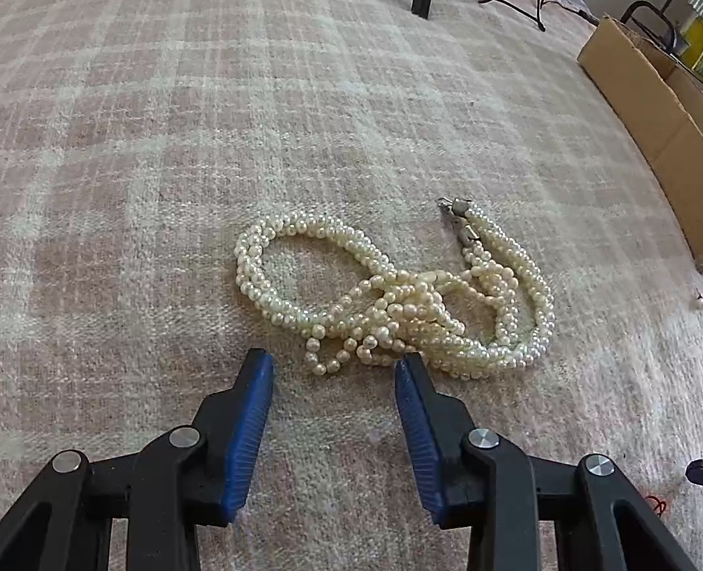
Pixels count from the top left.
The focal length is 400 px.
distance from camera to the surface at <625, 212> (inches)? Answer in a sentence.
It's about 8.4 inches away.
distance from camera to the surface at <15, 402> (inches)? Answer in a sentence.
It's about 3.5 inches away.
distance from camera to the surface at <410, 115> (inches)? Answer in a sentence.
It's about 7.6 inches away.
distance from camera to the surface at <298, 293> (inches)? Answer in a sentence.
It's about 5.3 inches away.
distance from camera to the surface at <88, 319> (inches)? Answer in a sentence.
It's about 4.3 inches away.
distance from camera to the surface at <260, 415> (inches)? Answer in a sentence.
It's about 4.1 inches away.
